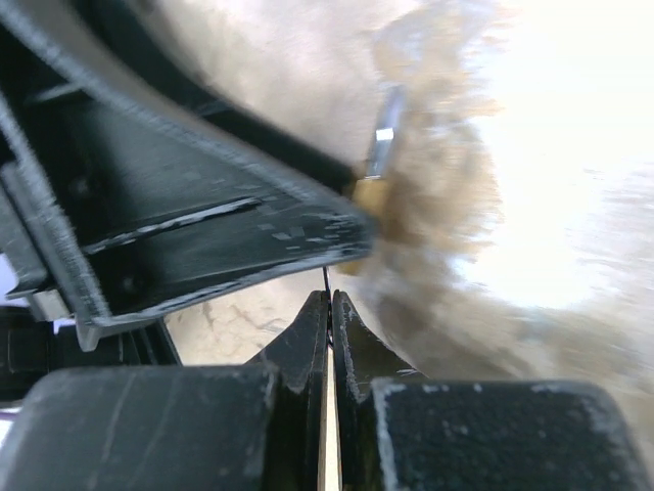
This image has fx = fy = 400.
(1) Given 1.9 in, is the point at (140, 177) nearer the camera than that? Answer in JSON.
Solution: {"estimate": false}
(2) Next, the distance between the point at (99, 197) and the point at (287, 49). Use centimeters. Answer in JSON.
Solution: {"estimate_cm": 13.7}
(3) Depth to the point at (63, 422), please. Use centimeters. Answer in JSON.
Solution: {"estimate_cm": 3.1}
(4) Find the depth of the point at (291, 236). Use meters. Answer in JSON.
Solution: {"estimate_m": 0.118}
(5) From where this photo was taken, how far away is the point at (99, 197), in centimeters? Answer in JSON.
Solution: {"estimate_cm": 11.4}
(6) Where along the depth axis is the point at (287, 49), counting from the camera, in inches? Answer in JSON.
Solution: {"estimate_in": 8.2}
